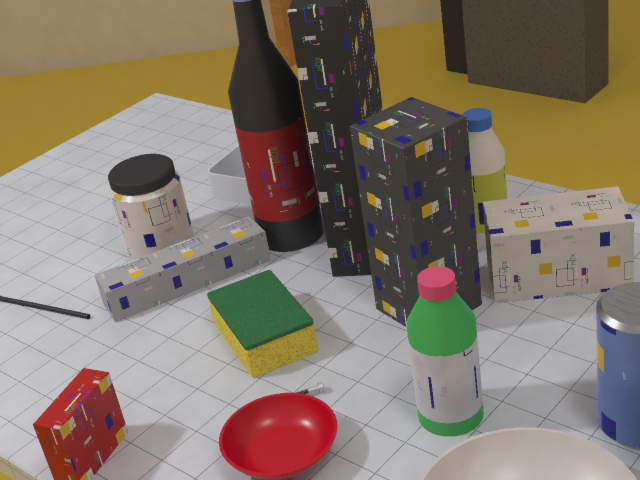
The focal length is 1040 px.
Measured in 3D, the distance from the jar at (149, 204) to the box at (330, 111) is 25.3 centimeters.
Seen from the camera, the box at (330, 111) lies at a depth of 101.1 centimeters.
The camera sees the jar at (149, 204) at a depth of 114.5 centimeters.
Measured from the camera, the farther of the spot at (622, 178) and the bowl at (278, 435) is the spot at (622, 178).
